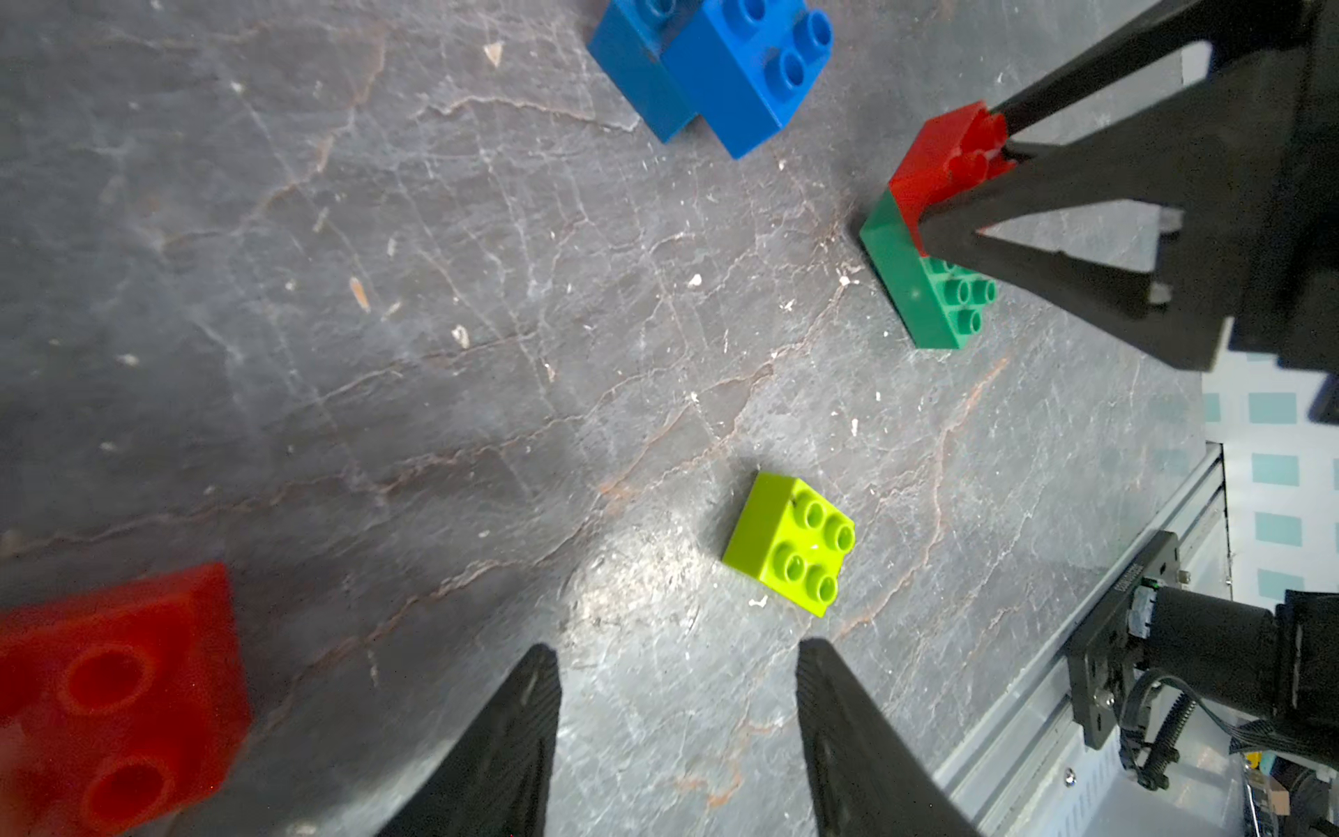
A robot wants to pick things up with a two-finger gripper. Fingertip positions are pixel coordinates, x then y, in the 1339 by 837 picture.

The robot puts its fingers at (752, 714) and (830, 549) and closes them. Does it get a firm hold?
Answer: No

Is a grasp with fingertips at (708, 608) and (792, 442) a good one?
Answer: Yes

